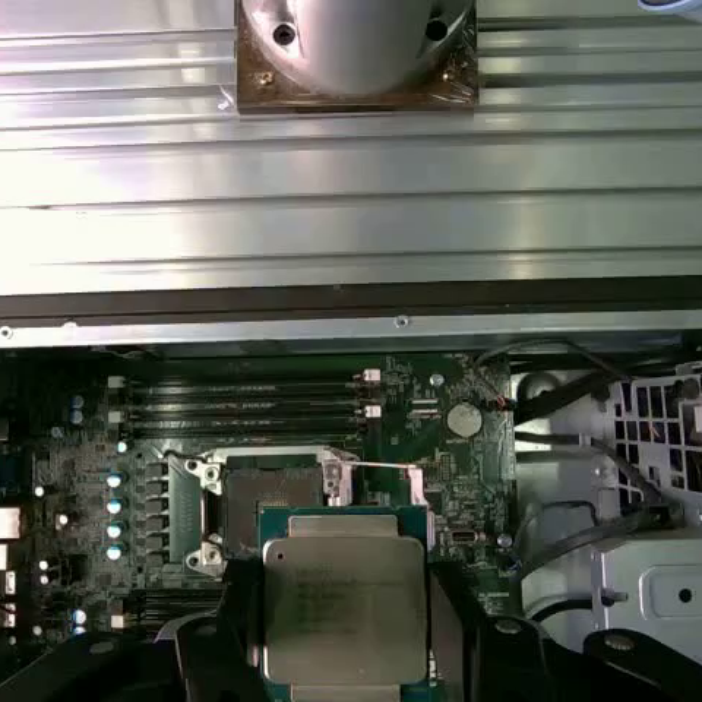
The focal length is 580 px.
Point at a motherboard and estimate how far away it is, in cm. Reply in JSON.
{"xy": [158, 467], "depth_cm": 33.8}
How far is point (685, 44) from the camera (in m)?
0.385
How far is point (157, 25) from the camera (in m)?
0.394
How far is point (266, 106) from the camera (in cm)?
37.7
